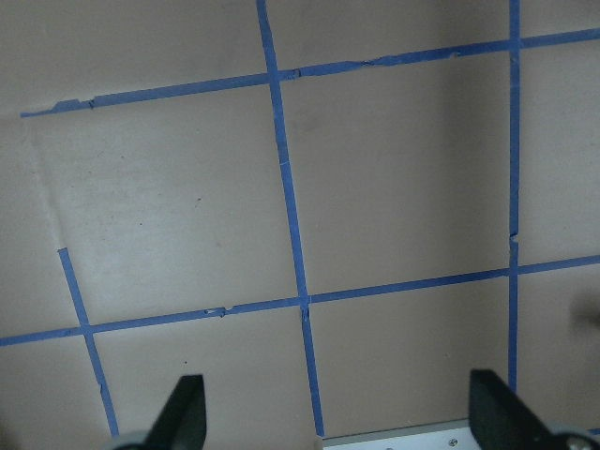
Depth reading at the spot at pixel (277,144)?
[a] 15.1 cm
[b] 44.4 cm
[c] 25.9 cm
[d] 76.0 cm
[b] 44.4 cm

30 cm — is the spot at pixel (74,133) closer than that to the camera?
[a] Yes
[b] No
[b] No

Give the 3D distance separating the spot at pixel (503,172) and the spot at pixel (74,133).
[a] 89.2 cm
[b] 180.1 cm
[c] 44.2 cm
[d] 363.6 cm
[c] 44.2 cm

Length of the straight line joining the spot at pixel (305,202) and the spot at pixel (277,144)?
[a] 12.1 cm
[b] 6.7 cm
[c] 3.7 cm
[b] 6.7 cm

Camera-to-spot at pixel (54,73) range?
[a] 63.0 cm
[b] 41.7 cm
[b] 41.7 cm

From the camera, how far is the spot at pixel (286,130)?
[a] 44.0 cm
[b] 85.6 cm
[a] 44.0 cm

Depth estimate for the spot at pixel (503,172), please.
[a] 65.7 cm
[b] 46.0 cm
[b] 46.0 cm

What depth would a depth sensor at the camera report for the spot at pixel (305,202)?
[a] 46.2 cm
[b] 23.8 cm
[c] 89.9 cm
[a] 46.2 cm

